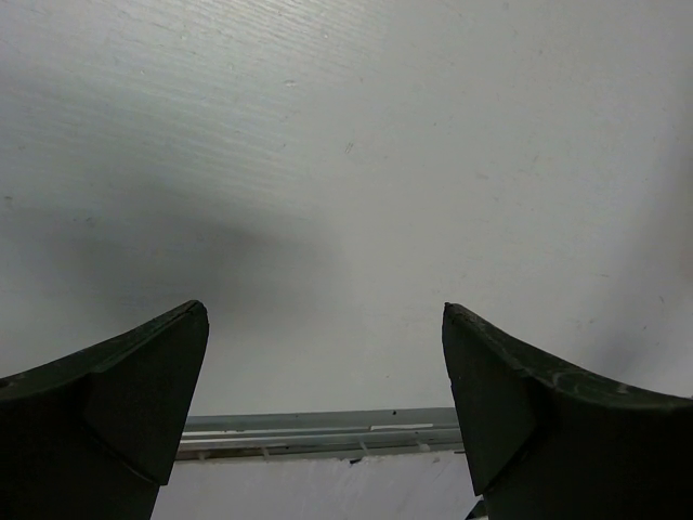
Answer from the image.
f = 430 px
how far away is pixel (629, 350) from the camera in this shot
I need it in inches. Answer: approximately 18.8 in
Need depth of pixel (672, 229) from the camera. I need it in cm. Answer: approximately 40.2 cm
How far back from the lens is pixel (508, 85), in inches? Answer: approximately 10.5 in
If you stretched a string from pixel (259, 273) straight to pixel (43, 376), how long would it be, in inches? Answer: approximately 7.1 in
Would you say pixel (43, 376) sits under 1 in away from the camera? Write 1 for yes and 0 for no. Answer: 0
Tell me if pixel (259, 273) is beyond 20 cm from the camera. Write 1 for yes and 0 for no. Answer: 1
